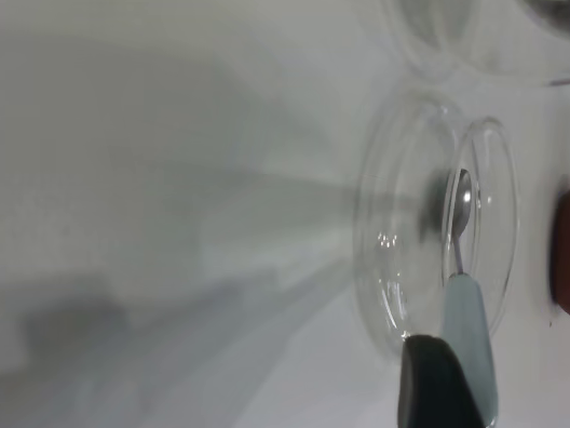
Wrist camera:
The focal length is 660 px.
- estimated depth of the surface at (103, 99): 4.3in
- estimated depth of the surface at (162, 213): 4.7in
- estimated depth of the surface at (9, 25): 3.7in
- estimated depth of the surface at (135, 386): 4.6in
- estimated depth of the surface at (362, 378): 7.6in
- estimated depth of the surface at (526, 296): 14.1in
